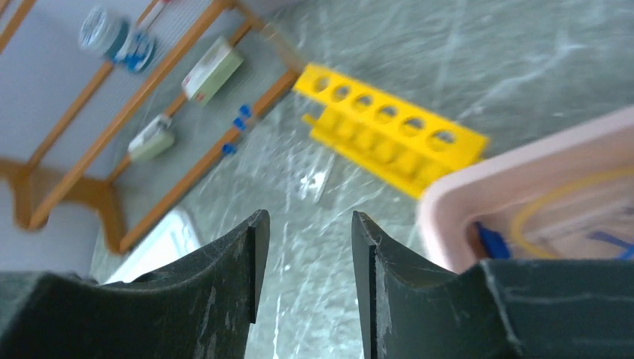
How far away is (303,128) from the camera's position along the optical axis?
493 millimetres

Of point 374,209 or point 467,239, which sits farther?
point 374,209

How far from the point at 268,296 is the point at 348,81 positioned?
30.9cm

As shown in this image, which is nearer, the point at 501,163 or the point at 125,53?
the point at 501,163

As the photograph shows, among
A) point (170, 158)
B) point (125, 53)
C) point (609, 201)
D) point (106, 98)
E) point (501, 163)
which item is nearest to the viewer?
point (501, 163)

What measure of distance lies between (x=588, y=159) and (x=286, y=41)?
471 mm

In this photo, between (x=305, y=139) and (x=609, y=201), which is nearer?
(x=609, y=201)

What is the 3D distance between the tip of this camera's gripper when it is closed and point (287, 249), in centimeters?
32.2

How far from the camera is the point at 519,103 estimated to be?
0.35 m

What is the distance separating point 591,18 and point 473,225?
258 millimetres

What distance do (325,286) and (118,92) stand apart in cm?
43.8

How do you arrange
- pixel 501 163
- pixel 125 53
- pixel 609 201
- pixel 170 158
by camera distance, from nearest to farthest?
pixel 501 163, pixel 609 201, pixel 125 53, pixel 170 158

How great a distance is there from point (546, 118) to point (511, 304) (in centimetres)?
38.2

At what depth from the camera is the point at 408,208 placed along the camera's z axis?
38.8cm

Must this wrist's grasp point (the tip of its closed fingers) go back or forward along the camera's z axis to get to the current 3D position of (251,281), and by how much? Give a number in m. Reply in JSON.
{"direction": "back", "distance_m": 0.025}

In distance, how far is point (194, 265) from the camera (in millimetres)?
85

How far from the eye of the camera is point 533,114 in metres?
0.35

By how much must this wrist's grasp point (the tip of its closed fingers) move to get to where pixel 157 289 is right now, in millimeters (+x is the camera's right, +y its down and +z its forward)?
(-24, 1, -92)

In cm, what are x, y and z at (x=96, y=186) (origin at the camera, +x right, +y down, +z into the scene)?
(-47.0, 1.8, 66.6)

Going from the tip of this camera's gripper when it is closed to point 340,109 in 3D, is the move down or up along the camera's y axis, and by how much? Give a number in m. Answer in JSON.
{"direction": "up", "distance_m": 0.094}

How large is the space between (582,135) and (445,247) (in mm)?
110

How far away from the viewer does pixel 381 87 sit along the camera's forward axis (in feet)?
1.46

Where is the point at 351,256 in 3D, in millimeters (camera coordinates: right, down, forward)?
(35, 99, 409)

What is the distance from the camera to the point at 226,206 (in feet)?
1.75

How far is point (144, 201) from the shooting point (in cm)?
64.2

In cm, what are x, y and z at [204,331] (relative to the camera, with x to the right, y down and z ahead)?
(-2.7, 3.5, 7.3)

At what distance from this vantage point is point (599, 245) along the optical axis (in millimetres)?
295
